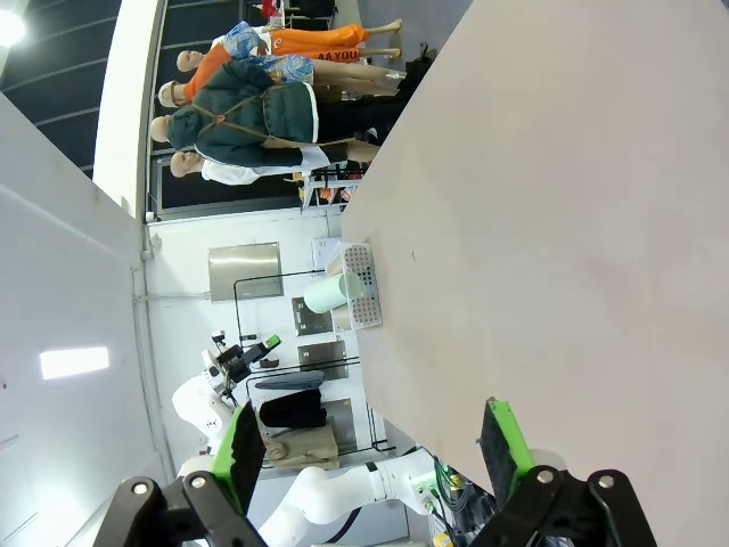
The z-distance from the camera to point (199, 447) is 377.6 cm.
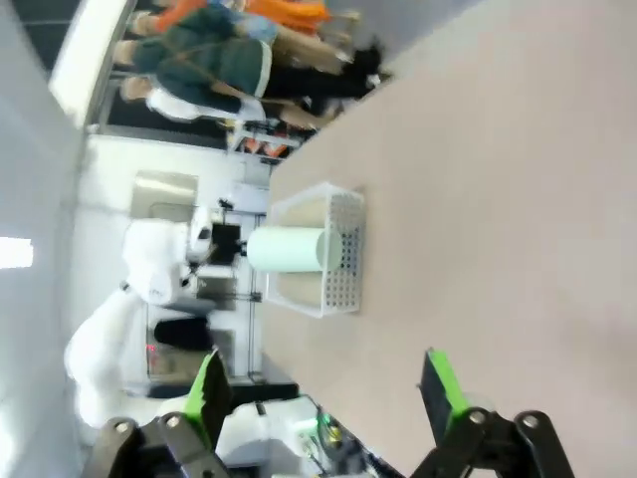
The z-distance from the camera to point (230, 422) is 89.9 cm.
